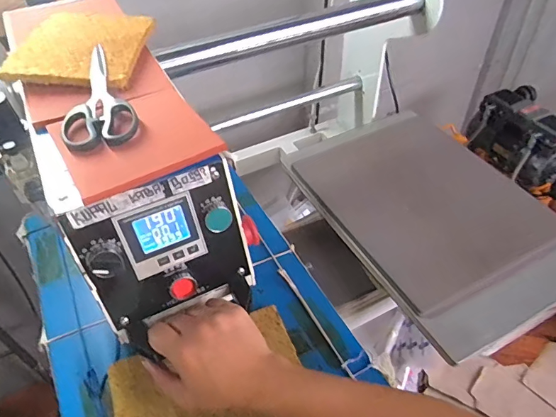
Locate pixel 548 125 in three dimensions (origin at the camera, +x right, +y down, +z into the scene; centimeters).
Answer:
(78.4, -23.8, 122.4)

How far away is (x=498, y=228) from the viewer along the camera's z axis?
32.47 inches

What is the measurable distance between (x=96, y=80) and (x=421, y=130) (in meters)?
0.824

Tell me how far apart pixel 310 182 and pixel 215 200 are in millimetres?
563

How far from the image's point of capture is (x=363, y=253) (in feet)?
2.715

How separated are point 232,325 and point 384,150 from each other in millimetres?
757

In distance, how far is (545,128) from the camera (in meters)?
1.231

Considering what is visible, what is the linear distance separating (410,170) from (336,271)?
304 mm

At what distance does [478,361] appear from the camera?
1.558 metres

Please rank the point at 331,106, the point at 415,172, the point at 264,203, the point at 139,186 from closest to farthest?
1. the point at 139,186
2. the point at 415,172
3. the point at 331,106
4. the point at 264,203

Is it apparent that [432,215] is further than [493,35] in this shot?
No

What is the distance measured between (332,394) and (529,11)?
1.693 m

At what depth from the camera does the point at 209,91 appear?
4.580 feet

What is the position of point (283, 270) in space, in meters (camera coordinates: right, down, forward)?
(0.009, 0.104, 0.698)

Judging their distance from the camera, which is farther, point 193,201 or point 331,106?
point 331,106

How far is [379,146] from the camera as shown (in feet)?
3.447

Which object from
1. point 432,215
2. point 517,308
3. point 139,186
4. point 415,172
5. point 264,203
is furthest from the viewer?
point 264,203

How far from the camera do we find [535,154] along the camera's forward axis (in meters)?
1.268

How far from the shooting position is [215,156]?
1.310 feet

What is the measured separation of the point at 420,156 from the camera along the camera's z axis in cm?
103.2

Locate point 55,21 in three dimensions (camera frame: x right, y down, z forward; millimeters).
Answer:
(-290, -243, 578)

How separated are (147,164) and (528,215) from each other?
761 mm

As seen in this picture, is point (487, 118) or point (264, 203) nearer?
point (487, 118)
